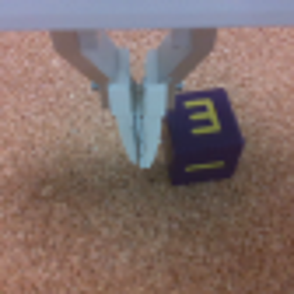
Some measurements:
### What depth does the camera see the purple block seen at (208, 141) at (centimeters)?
17.3 centimeters, roughly.

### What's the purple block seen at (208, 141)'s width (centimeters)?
3.3 centimeters wide.

